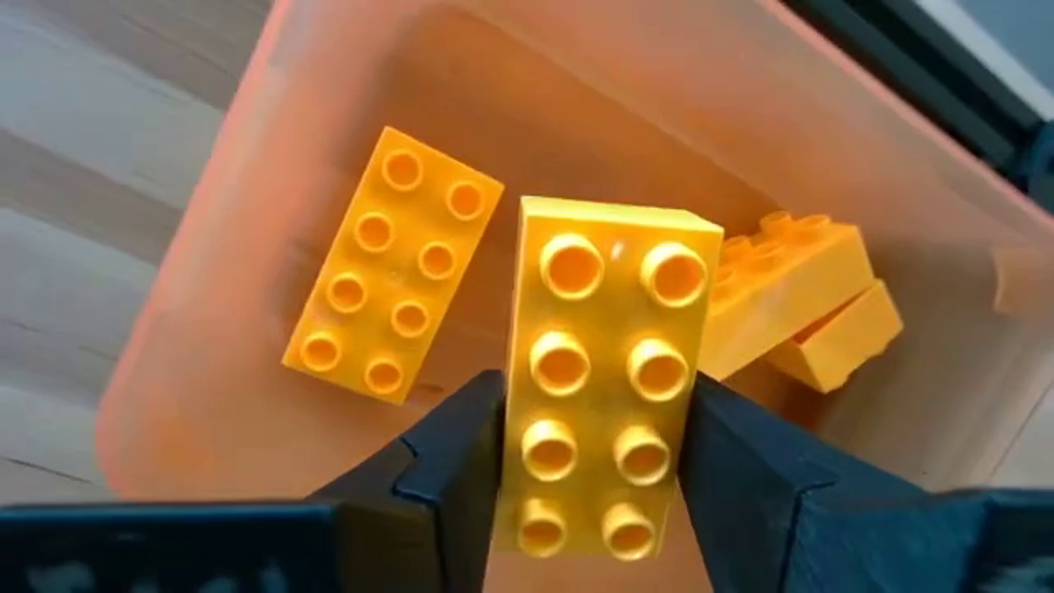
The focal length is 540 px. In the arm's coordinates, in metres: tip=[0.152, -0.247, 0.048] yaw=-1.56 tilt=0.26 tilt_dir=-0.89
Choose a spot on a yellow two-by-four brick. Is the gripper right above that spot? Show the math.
Yellow two-by-four brick: at (608, 353)
Where the gripper would land: (588, 387)
Error right in the image ≈ -0.003 m
Error up in the image ≈ 0.014 m
Image right, in the arm's axes = (cos(yaw), sin(yaw)) = (cos(-1.56), sin(-1.56)) = (0.011, -1.000)
Image up, in the arm's axes = (-sin(yaw), cos(yaw)) = (1.000, 0.011)
Move = error right × image right + error up × image up = -0.003 × (0.011, -1.000) + 0.014 × (1.000, 0.011) = (0.014, 0.003) m
New position = tip + move = (0.152, -0.247) + (0.014, 0.003) = (0.166, -0.244) m
Distance to move = √(0.014² + 0.003²) = 0.014 m
Lined up (within 0.02 m)? 0.014 < 0.02, so yes
